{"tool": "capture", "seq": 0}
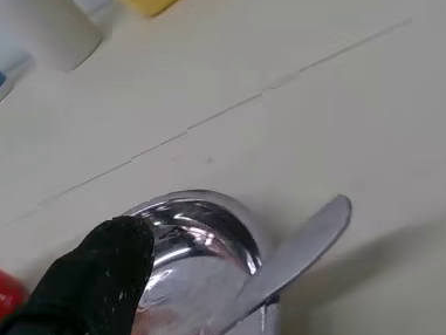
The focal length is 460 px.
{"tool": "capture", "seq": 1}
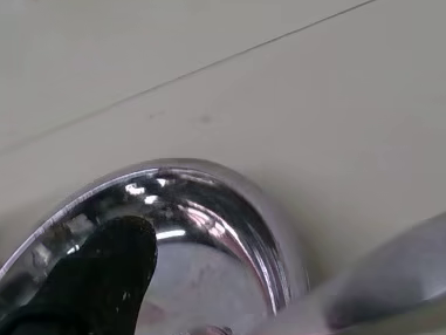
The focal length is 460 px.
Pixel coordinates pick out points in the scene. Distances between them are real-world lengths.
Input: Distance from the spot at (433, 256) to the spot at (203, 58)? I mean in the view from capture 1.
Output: Roughly 8.1 in in a straight line.
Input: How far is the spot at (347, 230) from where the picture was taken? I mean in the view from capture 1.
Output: 5.8 in.
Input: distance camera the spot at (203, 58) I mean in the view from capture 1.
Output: The spot at (203, 58) sits about 10.3 in away.
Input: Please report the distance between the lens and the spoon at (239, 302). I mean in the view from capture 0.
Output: The depth is 6.2 in.
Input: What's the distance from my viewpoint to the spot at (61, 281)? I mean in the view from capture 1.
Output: It's roughly 2.9 in from the lens.
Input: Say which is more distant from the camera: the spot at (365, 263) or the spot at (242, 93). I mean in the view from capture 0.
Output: The spot at (242, 93), I'd say.
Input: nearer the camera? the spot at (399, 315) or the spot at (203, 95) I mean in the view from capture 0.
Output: That would be the spot at (399, 315).
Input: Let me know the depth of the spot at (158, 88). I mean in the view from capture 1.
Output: Depth: 10.5 in.
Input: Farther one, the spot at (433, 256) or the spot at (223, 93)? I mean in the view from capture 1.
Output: Looks like the spot at (223, 93).
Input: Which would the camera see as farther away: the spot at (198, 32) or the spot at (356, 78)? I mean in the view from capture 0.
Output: The spot at (198, 32), I'd say.
